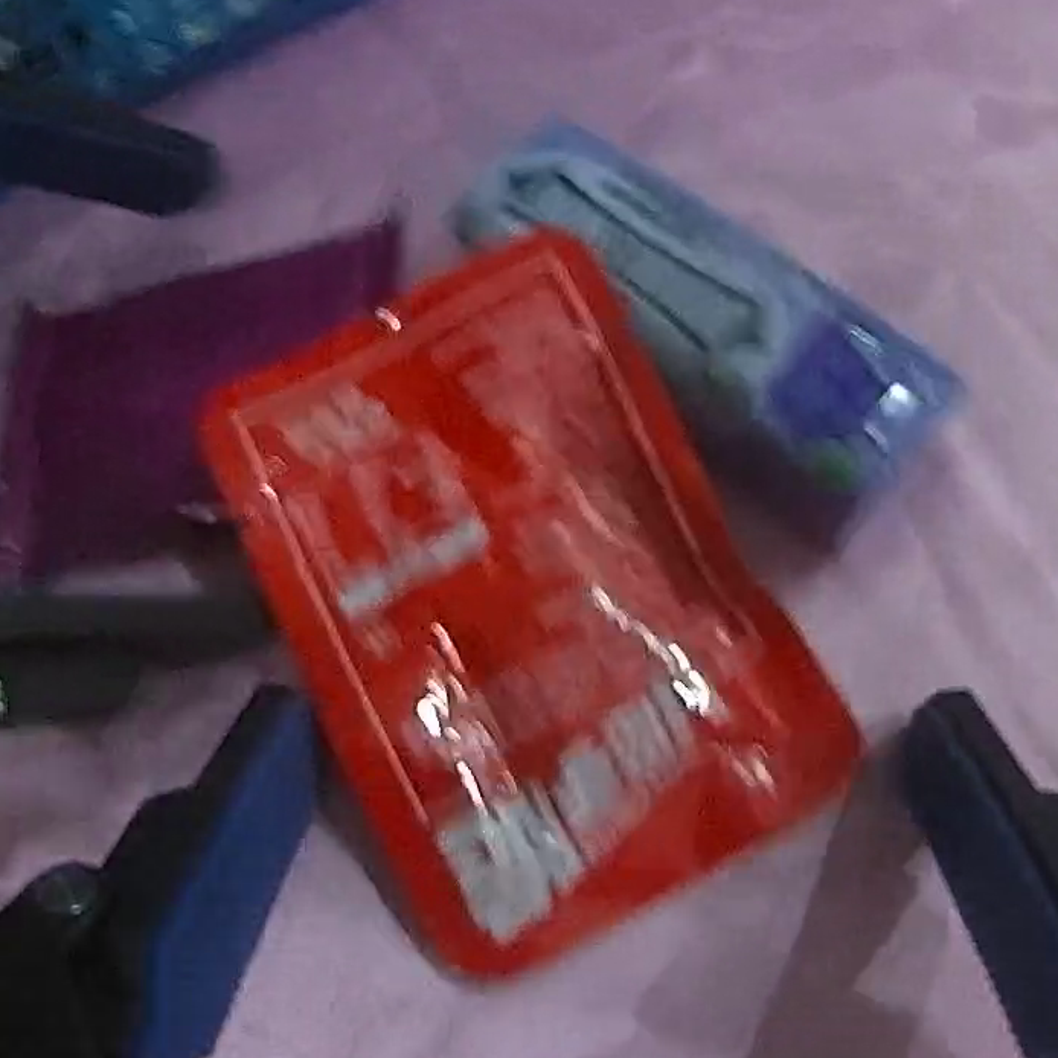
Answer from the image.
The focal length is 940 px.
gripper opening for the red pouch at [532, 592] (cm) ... 6
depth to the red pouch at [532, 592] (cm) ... 12
